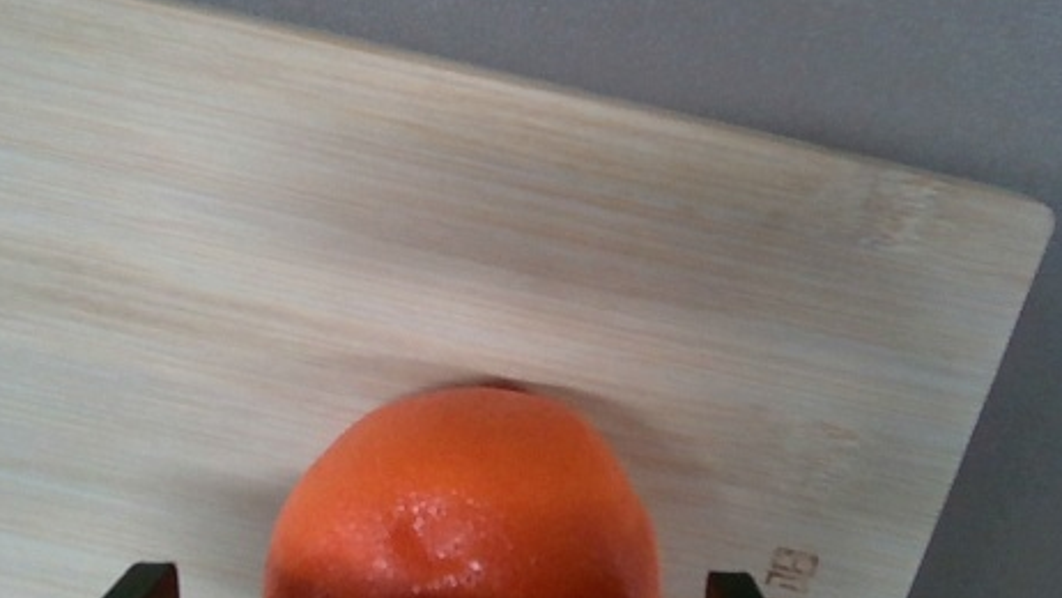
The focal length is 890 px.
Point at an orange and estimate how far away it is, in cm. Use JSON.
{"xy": [463, 589], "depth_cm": 14.4}
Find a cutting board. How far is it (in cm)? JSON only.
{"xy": [106, 244], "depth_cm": 18.5}
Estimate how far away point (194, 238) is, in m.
0.184
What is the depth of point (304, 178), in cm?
17.9
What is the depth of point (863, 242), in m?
0.177
